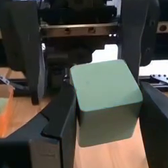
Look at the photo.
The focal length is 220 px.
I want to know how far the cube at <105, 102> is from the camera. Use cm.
9.0 cm
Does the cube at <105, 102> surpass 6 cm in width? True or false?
False
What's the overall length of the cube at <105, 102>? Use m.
0.040 m
